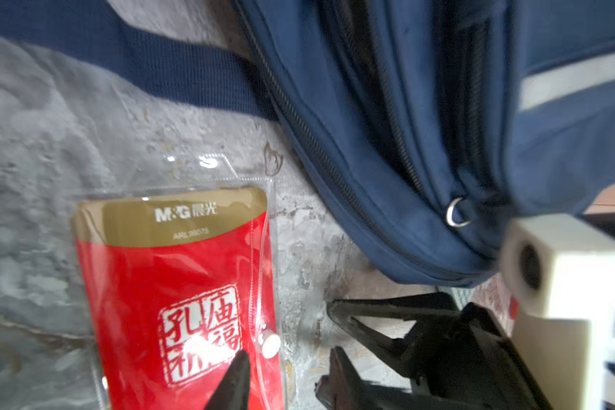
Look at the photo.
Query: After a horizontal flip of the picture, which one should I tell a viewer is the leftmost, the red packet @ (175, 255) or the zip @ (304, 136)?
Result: the zip
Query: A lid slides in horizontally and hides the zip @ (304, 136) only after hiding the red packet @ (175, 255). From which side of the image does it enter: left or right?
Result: left
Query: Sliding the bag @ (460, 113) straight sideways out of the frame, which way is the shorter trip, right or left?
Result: right
